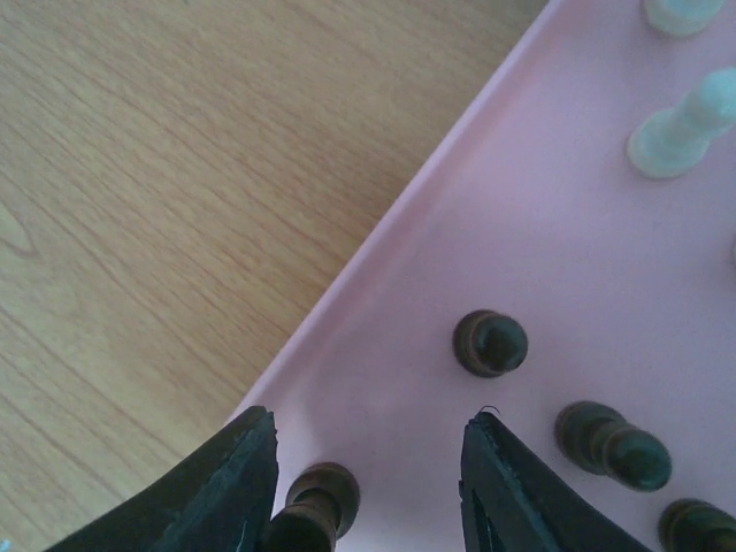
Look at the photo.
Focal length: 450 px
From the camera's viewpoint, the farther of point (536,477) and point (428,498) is point (428,498).
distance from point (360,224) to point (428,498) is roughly 0.069 meters
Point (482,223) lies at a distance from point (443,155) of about 0.021 meters.
